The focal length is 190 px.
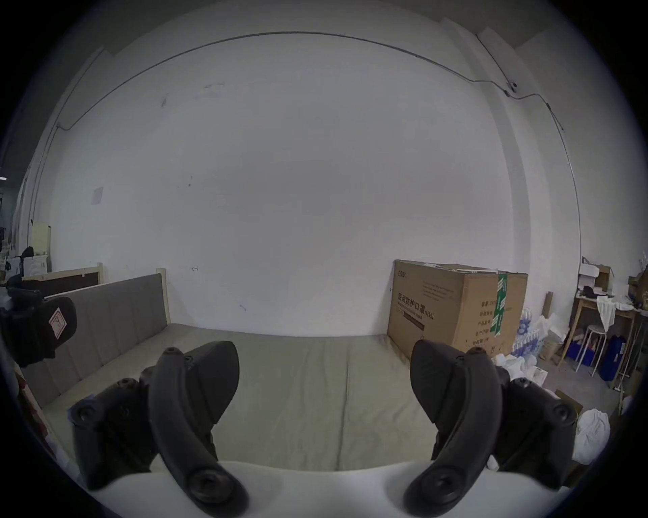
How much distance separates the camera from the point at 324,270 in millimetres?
1109

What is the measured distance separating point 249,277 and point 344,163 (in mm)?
889

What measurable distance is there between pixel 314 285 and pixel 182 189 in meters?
1.084

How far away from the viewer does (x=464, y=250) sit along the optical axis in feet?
3.878

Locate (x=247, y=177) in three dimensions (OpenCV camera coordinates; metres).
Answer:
(-0.462, -0.496, 1.030)

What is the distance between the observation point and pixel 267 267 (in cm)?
107.9

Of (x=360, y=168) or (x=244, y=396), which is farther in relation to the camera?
(x=360, y=168)

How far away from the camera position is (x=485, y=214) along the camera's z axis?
46.19 inches

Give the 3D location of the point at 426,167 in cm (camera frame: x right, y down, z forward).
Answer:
(70.8, -63.5, 111.0)

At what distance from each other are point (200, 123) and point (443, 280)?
1761mm

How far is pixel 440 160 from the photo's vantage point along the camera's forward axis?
3.645 feet

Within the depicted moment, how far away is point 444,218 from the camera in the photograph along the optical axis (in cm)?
115.0

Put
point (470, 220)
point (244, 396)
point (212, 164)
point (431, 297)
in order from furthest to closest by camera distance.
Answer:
point (470, 220)
point (212, 164)
point (431, 297)
point (244, 396)

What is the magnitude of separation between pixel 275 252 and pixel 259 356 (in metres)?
0.574

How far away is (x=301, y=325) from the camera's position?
3.668ft

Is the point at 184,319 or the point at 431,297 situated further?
the point at 184,319

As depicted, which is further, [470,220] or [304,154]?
[470,220]

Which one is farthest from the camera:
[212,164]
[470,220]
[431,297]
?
[470,220]

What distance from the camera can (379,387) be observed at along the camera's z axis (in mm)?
639

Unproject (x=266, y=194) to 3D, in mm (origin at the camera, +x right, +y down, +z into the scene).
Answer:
(-334, -380, 1049)

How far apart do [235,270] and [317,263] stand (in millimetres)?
491

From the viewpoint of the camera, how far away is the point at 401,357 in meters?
0.856

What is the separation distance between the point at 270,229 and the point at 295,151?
50.4cm
